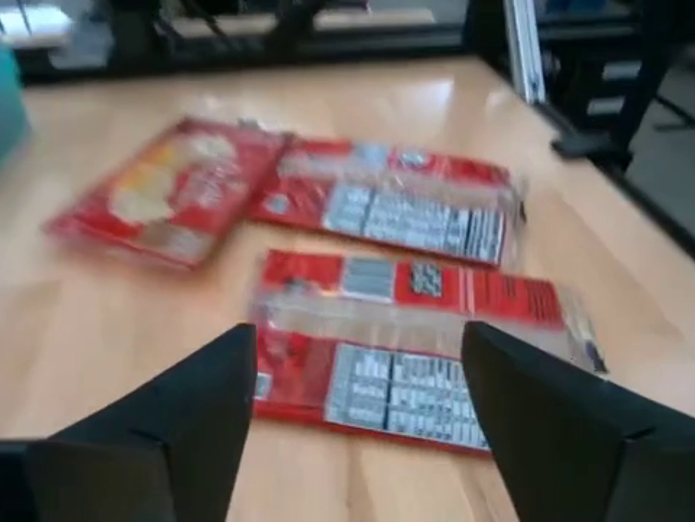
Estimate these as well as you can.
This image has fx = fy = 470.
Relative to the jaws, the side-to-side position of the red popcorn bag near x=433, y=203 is 0.062 meters right.
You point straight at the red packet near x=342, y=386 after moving 0.000 meters left and 0.066 meters down.
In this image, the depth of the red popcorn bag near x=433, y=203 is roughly 0.298 meters.
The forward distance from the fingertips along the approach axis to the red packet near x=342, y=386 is 0.081 meters.
